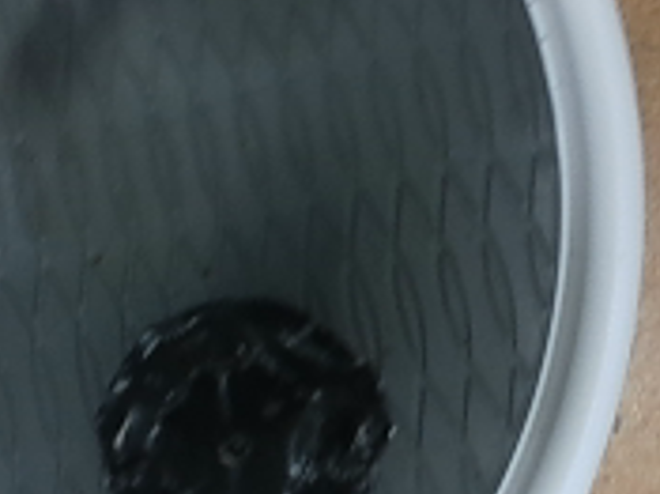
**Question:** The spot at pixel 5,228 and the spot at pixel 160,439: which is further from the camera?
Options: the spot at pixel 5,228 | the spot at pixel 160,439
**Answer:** the spot at pixel 5,228

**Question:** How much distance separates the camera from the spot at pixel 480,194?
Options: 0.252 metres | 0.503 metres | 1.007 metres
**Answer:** 0.252 metres

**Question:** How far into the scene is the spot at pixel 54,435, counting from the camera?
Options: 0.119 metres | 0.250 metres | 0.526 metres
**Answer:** 0.250 metres

